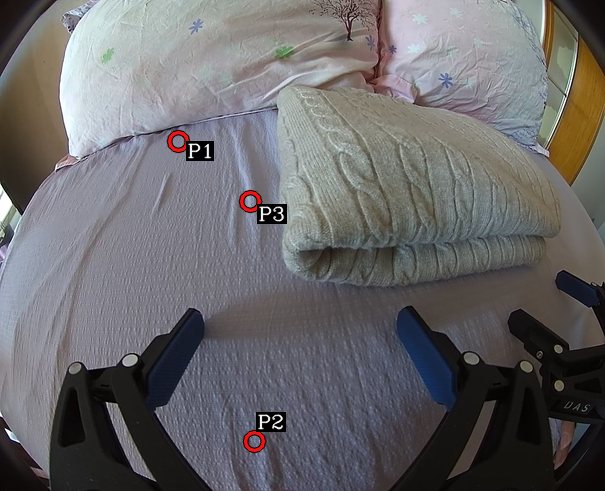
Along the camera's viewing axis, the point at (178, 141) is 8.9 inches out.
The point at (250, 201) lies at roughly 6.4 inches from the camera.
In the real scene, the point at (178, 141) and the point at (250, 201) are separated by 5.9 inches, point to point.
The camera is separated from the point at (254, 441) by 3.2 inches.
